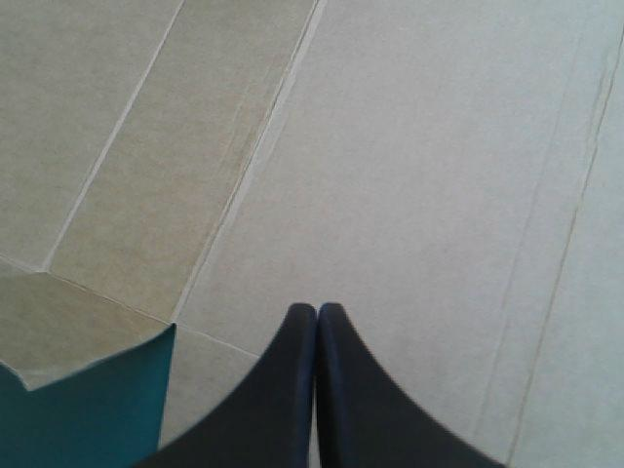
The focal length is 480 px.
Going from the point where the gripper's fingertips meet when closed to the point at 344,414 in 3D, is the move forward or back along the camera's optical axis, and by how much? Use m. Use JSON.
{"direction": "back", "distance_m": 0.050}

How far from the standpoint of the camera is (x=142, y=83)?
1.067 ft

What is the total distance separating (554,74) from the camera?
0.274 m

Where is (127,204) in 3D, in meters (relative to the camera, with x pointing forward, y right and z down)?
(0.299, -0.113, -0.004)

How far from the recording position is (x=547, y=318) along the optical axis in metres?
0.237

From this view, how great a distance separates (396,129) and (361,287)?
9.4cm

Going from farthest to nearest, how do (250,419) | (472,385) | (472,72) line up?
(472,72) → (472,385) → (250,419)

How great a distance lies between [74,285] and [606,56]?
1.092 feet

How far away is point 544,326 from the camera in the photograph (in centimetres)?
23.6

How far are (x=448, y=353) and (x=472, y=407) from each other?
2.6 centimetres

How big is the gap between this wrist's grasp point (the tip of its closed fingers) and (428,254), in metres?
0.147

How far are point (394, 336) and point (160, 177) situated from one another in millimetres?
169

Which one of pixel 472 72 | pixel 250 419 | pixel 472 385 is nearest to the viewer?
pixel 250 419

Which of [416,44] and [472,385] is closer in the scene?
[472,385]

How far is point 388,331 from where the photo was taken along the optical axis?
0.248 m

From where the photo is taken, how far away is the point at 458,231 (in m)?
0.257

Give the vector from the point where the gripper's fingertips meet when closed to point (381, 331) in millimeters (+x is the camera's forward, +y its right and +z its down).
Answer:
(126, 35, 29)

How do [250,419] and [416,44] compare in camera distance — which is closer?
[250,419]

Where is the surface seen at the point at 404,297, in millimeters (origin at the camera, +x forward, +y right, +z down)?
(251, 49, 45)

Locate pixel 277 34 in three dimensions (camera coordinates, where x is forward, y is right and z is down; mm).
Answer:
(317, -22, -116)

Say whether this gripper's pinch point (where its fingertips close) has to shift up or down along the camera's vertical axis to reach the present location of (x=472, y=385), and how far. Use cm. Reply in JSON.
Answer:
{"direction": "down", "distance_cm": 5.2}

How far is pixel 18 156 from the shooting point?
12.85 inches

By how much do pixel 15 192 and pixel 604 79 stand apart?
36.3 cm

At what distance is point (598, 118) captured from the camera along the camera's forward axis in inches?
10.35

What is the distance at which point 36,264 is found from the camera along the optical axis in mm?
298

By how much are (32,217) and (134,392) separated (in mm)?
134

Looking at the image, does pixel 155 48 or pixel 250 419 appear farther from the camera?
pixel 155 48
